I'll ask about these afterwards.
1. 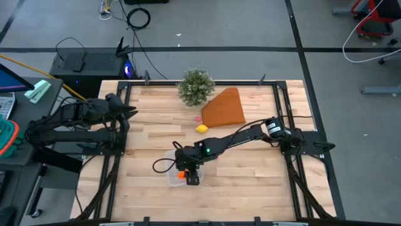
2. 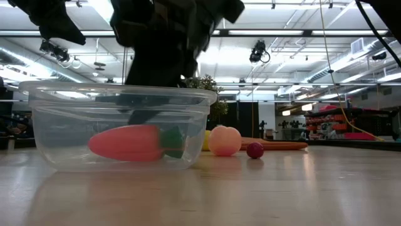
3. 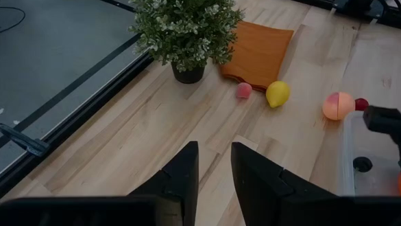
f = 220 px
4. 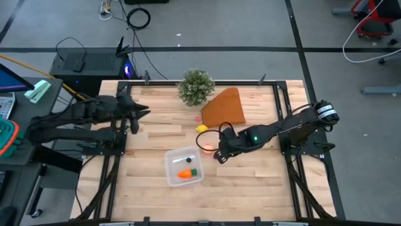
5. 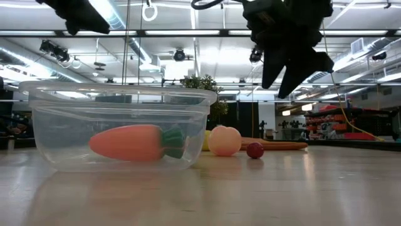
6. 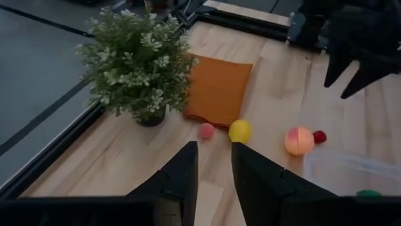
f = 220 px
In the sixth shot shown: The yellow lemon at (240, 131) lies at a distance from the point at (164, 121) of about 0.160 m.
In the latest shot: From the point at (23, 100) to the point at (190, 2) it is 2.119 m.
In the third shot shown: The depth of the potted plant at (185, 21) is 0.325 m.
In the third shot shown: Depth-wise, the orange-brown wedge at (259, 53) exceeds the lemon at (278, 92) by 0.113 m.
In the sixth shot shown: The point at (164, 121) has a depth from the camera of 0.468 m.
